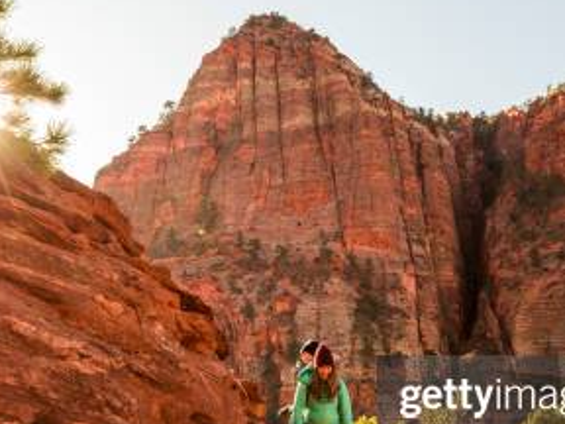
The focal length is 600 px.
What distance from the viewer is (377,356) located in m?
56.7

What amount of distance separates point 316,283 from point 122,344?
52.6 m

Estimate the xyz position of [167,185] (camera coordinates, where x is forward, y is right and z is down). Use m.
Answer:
(76.63, -14.62, -3.15)

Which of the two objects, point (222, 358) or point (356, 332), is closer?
point (222, 358)

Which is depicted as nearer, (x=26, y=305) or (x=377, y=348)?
(x=26, y=305)

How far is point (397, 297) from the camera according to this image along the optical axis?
62.1m

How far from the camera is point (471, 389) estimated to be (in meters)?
58.7

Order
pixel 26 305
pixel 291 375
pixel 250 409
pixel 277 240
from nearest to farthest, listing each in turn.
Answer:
pixel 26 305
pixel 250 409
pixel 291 375
pixel 277 240

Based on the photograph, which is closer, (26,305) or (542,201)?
(26,305)

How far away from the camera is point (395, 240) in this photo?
66.6 metres

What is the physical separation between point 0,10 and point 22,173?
9.94 ft

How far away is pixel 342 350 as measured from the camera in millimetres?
55800

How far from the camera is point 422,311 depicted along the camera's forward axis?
2493 inches

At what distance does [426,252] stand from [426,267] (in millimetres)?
2202

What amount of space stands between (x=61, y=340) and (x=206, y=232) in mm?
63306

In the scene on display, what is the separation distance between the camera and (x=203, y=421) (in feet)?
29.7

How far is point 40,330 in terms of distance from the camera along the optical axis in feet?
24.4

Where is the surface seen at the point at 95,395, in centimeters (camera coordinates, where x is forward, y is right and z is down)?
(722, -235, 230)

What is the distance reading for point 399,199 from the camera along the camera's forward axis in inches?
2762

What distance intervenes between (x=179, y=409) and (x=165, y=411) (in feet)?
1.00

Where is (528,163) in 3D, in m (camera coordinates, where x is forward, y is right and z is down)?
(78.73, 31.52, -5.86)

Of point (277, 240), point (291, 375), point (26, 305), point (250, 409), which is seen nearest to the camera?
point (26, 305)

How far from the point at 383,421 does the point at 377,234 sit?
23.1m
